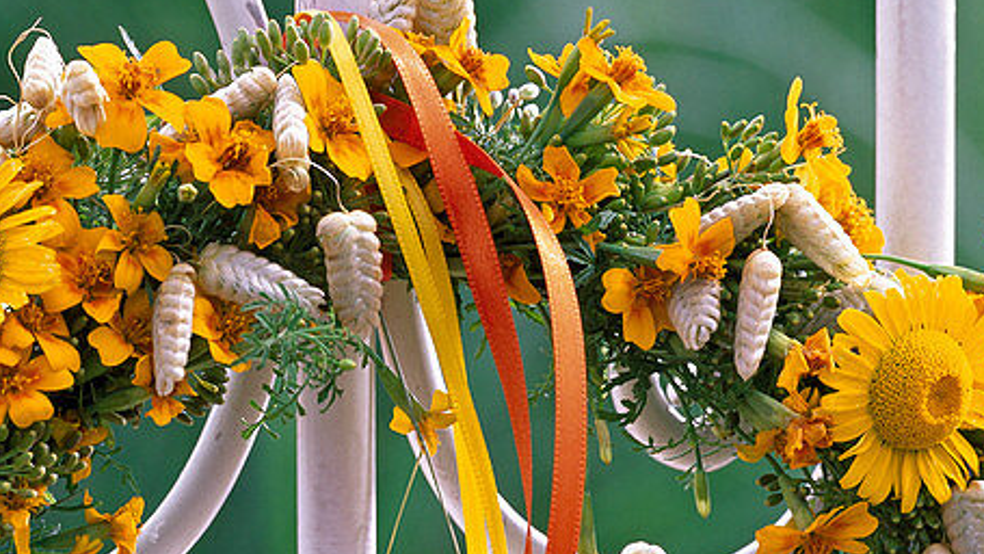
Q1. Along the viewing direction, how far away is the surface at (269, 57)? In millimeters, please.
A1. That's 526 millimetres.

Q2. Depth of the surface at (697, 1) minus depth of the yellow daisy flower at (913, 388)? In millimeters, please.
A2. The gap is 277 millimetres.

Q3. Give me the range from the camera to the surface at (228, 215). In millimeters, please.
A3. It's roughly 521 millimetres from the lens.

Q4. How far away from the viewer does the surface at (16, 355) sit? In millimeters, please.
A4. Somewhere near 501 millimetres.

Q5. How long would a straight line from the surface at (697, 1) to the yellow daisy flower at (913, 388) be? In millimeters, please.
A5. Somewhere around 303 millimetres.

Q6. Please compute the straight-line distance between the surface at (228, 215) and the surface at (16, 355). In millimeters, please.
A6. About 46 millimetres.

